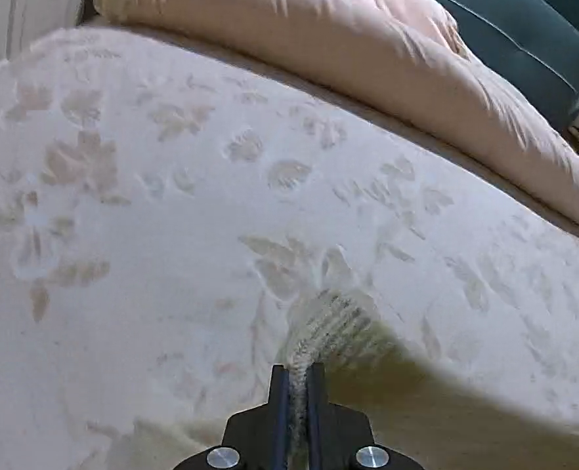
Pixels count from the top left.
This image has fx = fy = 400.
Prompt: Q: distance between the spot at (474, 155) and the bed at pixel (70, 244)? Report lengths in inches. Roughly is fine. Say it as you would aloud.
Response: thirty-three inches

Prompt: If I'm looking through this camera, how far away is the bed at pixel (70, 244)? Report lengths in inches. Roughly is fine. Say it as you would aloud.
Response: twelve inches

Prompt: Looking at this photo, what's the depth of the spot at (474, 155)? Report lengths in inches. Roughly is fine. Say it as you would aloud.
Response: thirty-four inches

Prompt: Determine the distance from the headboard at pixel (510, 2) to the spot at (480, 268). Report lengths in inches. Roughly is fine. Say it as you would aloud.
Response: sixty-three inches

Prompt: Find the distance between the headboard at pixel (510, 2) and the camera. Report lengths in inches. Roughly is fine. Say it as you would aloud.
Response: fifty-six inches

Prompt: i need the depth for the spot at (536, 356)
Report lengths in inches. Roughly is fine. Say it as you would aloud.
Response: eighteen inches

